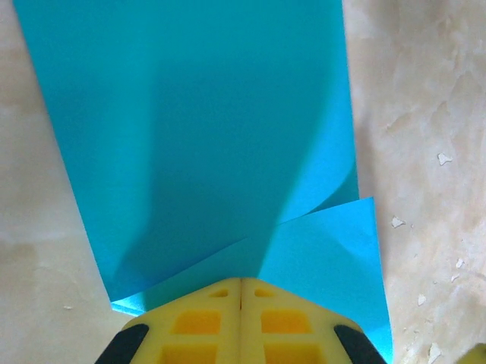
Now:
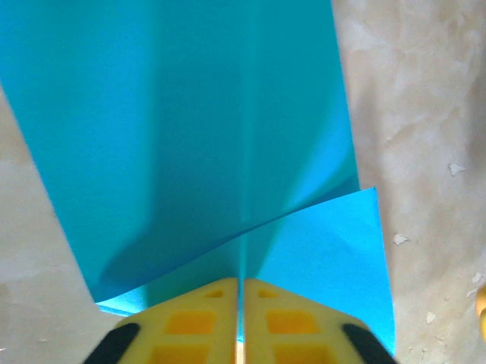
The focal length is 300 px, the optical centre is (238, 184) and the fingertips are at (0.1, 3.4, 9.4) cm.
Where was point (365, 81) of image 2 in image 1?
[369, 69]
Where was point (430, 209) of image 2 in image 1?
[422, 196]
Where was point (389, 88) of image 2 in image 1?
[388, 77]
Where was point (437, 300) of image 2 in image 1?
[427, 283]
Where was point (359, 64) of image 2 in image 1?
[364, 52]
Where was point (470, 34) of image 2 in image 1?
[455, 34]
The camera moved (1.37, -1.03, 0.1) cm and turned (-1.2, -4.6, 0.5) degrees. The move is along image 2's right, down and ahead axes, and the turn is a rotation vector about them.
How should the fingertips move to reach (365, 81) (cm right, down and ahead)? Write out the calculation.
In image 1: (369, 69)
Lens distortion: small
With the camera's turn undone = (369, 69) rotated by (1.2, 4.6, -0.5) degrees = (399, 56)
Disparity in x = 399 - 365 = 34 px
Pixels from centre = 399 - 238 = 161 px
Depth = (focal length * move right - pixels from centre * move ahead) / disparity = (300 * 1.37 - 161 * 0.1) / 34 = (411 - 16.1) / 34 = 394.9 / 34 = 11.6 cm
Right of the camera = (x - centre x) * depth / focal length = (365 - 238) * 11.6 / 300 = 4.9 cm
Down from the camera = (y - centre y) * depth / focal length = (81 - 184) * 11.6 / 300 = -4.0 cm
Offset = (right, down, depth) - fingertips = (4.9, -4.0, 11.6) - (0.1, 3.4, 9.4) = (4.8, -7.4, 2.2) cm
Is that point where the fingertips would close? no
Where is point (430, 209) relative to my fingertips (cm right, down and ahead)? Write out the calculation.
In image 1: (422, 196)
Lens distortion: small
With the camera's turn undone = (422, 196) rotated by (1.2, 4.6, -0.5) degrees = (457, 188)
Disparity in x = 457 - 430 = 27 px
Pixels from centre = 457 - 238 = 219 px
Depth = (focal length * move right - pixels from centre * move ahead) / disparity = (300 * 1.37 - 219 * 0.1) / 27 = (411 - 21.9) / 27 = 389.1 / 27 = 14.4 cm
Right of the camera: about 9.4 cm
Down from the camera: about 1.2 cm
Offset = (right, down, depth) - fingertips = (9.4, 1.2, 14.4) - (0.1, 3.4, 9.4) = (9.3, -2.2, 5.0) cm
Is that point where the fingertips would close? no
